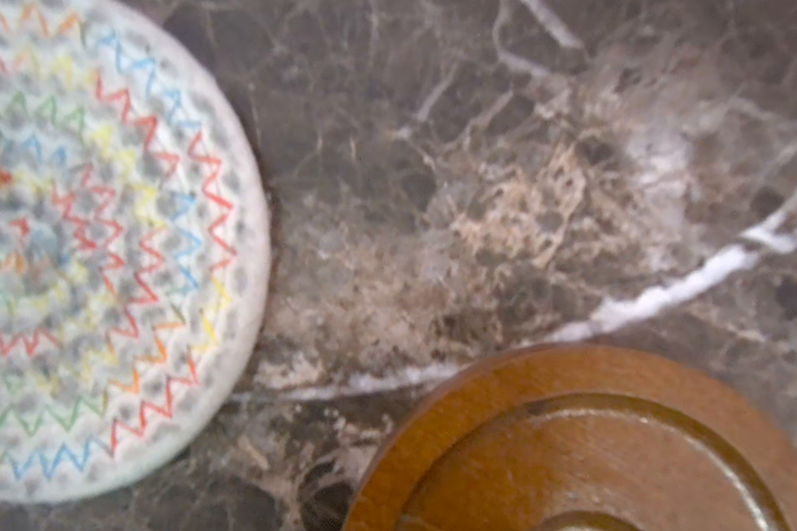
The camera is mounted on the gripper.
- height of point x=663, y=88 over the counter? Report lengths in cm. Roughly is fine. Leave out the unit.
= 0
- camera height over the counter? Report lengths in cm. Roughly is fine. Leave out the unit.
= 10
